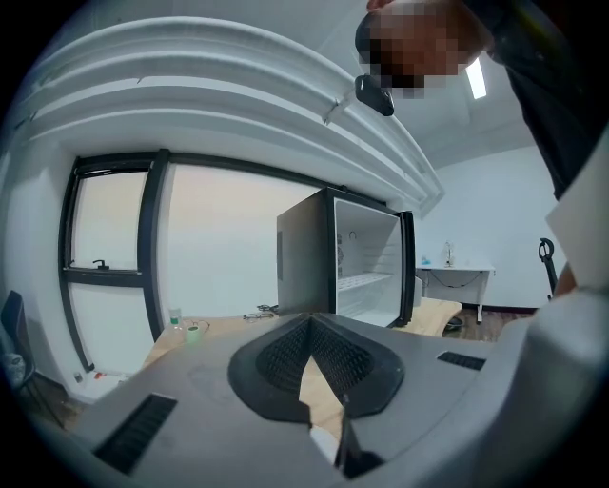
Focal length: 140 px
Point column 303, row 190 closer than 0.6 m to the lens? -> No.
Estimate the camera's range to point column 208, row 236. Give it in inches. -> 34.7 in.
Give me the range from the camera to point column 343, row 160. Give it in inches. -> 46.2 in.
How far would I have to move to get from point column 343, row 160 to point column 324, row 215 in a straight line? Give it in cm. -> 112.7 cm.
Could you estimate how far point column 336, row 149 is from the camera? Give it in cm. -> 113.8 cm.
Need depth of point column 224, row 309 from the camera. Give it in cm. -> 89.4 cm.
